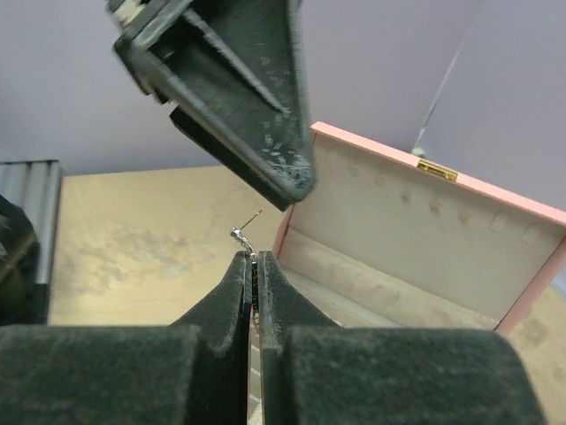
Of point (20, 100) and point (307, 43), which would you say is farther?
point (307, 43)

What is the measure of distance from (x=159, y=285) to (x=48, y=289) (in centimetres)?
13.2

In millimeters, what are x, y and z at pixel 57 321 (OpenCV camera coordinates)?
(-259, 125, 419)

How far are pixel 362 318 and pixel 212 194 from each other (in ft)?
1.112

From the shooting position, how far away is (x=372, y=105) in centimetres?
77.9

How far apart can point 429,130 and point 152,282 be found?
0.672m

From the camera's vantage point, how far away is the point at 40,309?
1.373 feet

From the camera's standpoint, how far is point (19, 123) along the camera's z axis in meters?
0.561

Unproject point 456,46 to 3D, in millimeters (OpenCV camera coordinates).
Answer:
(331, -317, 757)

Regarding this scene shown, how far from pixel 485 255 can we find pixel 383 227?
0.293 feet

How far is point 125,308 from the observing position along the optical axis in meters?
0.448

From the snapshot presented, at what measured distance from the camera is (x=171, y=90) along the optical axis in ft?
0.446

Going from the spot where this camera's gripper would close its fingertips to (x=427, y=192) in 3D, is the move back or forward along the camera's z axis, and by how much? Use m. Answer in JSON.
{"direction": "forward", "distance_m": 0.188}

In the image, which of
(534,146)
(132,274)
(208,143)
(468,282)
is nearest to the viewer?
(208,143)

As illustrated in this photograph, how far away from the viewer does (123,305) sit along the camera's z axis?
45.0 cm

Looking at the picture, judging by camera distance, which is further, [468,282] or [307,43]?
[307,43]

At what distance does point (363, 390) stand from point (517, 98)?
771 mm

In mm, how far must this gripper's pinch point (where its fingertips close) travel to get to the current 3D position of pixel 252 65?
74

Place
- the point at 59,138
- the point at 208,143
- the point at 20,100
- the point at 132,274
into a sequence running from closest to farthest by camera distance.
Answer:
the point at 208,143 → the point at 132,274 → the point at 20,100 → the point at 59,138

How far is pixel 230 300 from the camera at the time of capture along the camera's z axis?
0.301ft

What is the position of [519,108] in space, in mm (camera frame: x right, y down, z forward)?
(395, -174, 666)

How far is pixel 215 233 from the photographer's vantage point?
1.866ft

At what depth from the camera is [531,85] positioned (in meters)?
0.641

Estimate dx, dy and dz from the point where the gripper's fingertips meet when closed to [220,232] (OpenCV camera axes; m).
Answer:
(-0.083, 0.012, 0.424)

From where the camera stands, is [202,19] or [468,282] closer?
[202,19]

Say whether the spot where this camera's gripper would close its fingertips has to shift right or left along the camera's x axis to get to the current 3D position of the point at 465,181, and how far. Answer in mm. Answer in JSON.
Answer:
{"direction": "right", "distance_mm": 155}

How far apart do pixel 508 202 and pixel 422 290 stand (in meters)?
0.119
